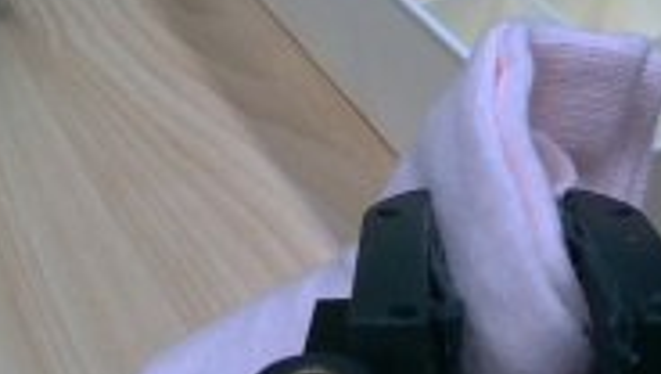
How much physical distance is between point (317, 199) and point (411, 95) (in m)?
0.05

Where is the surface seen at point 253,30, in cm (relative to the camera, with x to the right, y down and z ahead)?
(-3.3, -6.9, 35.3)

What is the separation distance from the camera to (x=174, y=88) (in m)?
0.33

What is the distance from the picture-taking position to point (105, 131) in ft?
1.01

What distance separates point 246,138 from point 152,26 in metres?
0.09

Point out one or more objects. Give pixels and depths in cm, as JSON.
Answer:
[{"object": "pink cloth", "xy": [515, 239], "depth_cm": 8.1}]

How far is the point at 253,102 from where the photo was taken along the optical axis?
319 millimetres

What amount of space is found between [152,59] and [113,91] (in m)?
0.02

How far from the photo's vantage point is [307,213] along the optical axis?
0.911 feet

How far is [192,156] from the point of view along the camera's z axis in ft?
0.98

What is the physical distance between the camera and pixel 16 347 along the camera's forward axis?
0.801 feet

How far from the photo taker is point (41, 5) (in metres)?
0.37

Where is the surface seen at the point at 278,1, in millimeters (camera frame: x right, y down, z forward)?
(-21, -79, 340)

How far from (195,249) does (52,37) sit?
13.9 centimetres

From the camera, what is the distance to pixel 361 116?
31.2 cm
